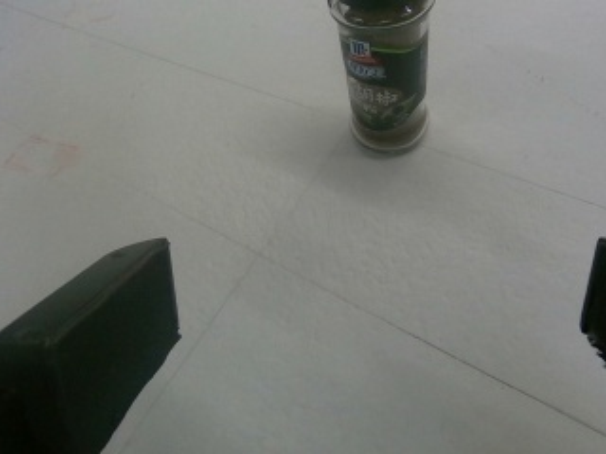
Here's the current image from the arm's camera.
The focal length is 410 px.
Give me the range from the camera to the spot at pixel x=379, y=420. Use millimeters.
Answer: 154 mm
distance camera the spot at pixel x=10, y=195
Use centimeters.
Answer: 26.2 cm
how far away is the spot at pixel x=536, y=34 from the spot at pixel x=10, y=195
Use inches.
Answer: 13.0 in
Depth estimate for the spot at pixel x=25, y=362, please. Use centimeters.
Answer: 5.7 cm
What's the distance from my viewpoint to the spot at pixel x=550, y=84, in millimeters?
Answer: 213 mm
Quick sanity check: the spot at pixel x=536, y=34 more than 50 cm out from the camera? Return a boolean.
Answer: false
